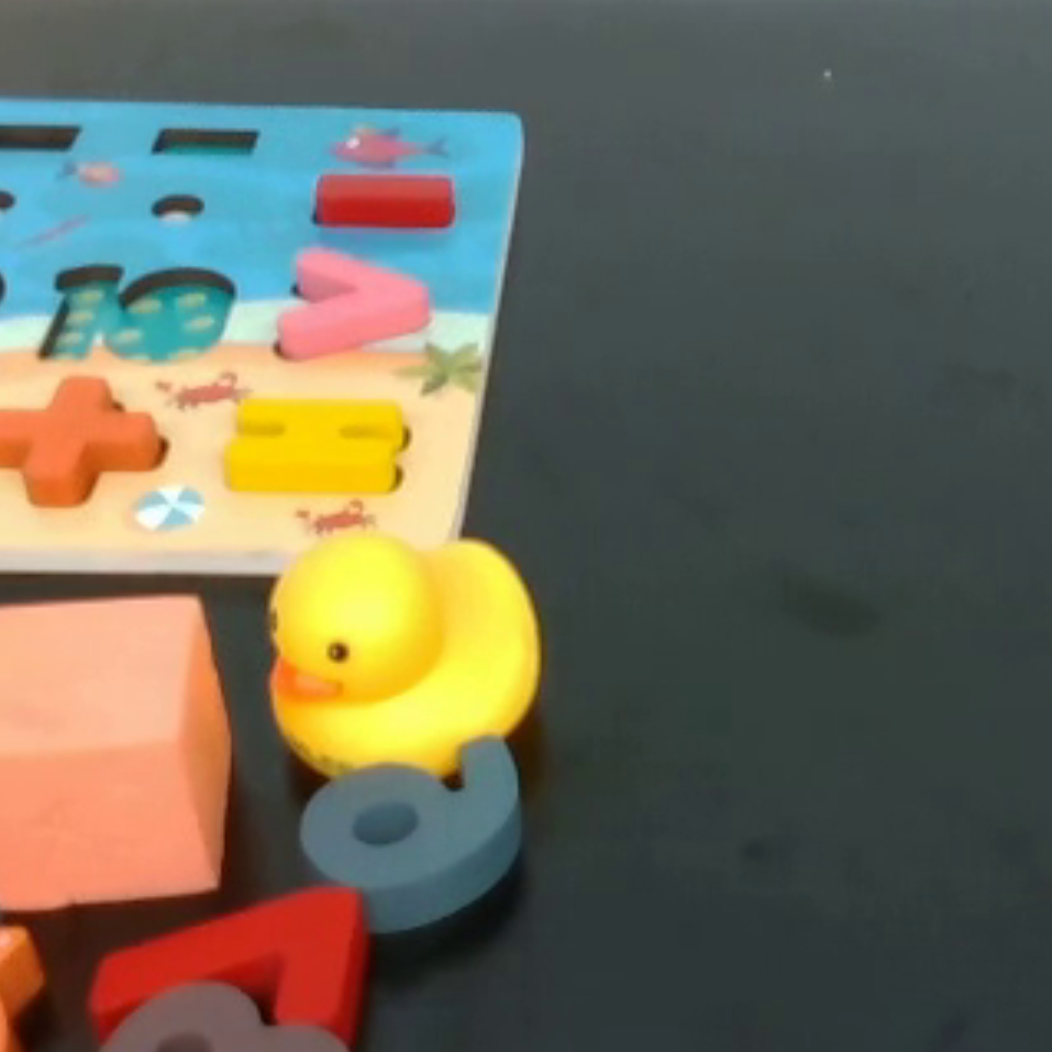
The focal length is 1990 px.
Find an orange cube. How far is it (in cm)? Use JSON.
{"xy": [90, 746], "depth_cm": 30.7}
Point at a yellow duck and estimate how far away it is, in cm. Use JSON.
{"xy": [403, 654], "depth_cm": 33.2}
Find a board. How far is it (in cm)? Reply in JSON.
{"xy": [469, 281], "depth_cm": 45.4}
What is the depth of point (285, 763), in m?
0.354
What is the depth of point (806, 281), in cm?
46.6
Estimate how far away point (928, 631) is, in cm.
38.4
